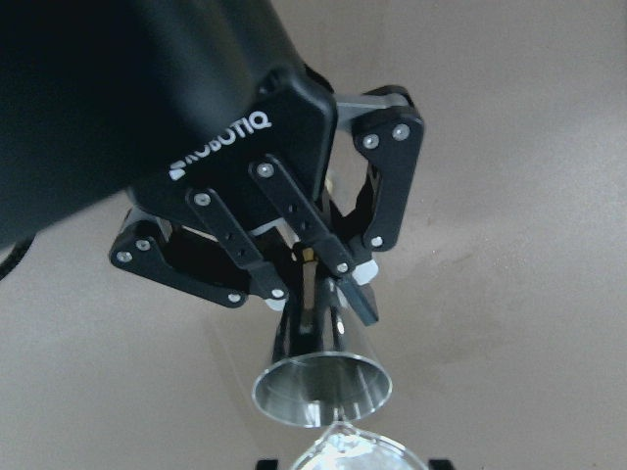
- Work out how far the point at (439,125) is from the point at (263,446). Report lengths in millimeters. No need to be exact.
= 307
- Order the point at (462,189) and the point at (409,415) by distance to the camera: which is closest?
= point at (462,189)
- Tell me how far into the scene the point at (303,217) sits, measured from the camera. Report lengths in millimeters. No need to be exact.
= 129
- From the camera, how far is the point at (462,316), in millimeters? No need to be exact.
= 361
